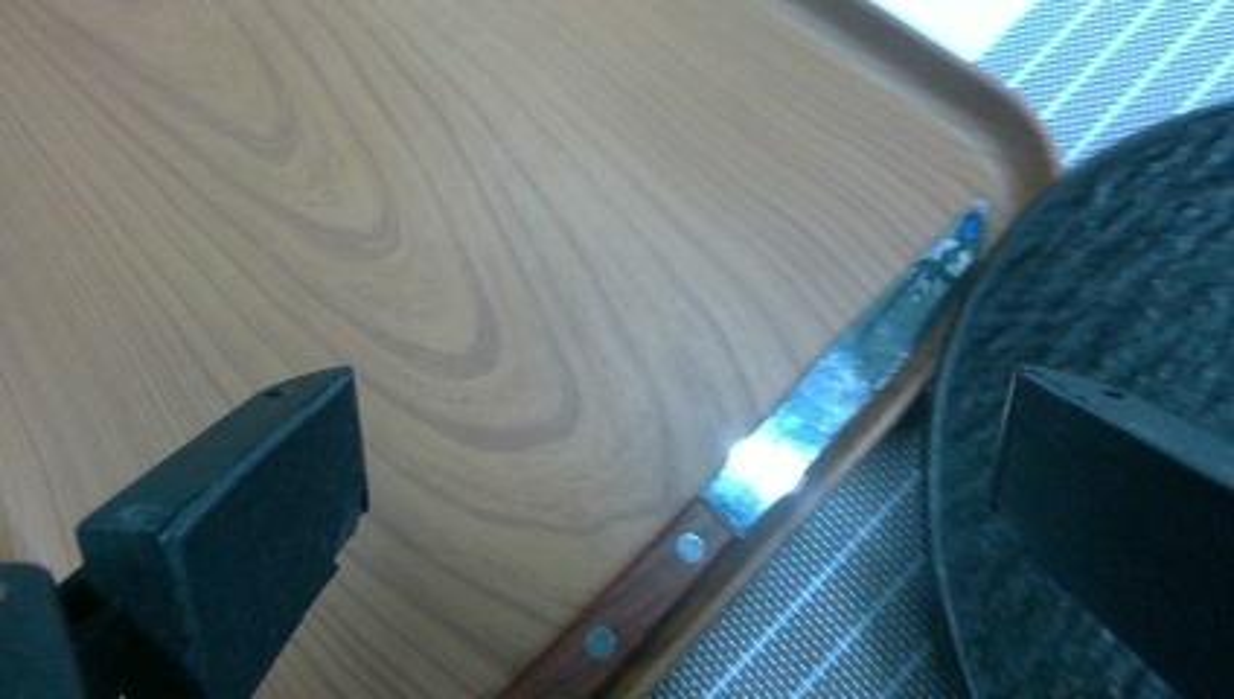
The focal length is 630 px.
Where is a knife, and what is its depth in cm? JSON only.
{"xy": [813, 400], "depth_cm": 15.0}
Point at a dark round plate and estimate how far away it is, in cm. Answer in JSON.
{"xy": [1107, 292], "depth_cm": 14.3}
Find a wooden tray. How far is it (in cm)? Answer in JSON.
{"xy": [438, 219], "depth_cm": 17.6}
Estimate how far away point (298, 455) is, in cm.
7.5
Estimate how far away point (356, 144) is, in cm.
18.5
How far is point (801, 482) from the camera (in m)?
0.146
